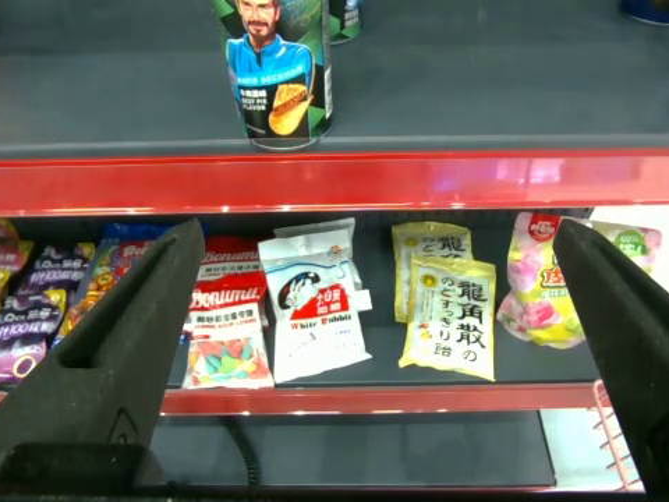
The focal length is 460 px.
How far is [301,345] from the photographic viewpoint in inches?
25.98

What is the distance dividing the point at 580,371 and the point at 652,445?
64.1 centimetres

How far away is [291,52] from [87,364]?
8.66 inches

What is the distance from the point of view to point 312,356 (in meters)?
0.653

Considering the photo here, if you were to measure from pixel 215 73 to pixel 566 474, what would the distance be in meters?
1.021

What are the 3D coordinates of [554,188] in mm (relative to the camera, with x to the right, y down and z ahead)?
(154, -43, 320)

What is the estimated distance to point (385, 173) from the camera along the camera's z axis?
312mm

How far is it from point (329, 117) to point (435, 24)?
0.620ft

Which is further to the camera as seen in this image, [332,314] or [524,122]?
[332,314]

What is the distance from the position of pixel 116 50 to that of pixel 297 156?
236 mm

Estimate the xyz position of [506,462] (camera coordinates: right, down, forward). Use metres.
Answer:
(0.355, 0.435, 0.941)

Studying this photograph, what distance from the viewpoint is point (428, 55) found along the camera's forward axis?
0.389m

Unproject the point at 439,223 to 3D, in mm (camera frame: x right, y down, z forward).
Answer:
(184, -46, 798)

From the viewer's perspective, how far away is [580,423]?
101.2cm

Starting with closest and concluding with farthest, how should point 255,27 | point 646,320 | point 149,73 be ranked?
point 646,320 → point 255,27 → point 149,73

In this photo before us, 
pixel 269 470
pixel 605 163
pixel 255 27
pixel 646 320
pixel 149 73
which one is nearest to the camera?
pixel 646 320

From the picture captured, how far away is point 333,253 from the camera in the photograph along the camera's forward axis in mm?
716

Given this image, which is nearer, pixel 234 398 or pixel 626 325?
pixel 626 325

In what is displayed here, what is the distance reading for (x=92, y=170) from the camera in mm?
318

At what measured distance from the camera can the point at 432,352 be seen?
645mm

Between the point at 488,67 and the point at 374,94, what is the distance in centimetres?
10.2

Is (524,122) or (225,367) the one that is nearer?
(524,122)

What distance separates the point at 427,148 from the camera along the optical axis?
310 mm
